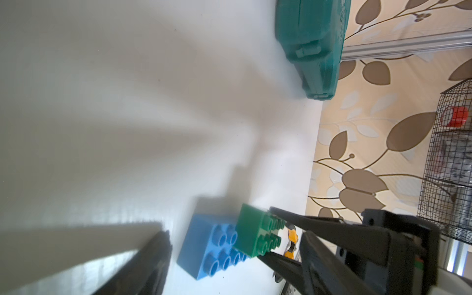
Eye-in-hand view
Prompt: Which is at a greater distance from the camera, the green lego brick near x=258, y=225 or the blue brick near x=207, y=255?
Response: The more distant is the green lego brick.

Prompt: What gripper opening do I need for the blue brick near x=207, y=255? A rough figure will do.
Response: I'd estimate 4 centimetres.

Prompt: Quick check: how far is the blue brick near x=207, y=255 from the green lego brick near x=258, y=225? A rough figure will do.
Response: roughly 4 centimetres

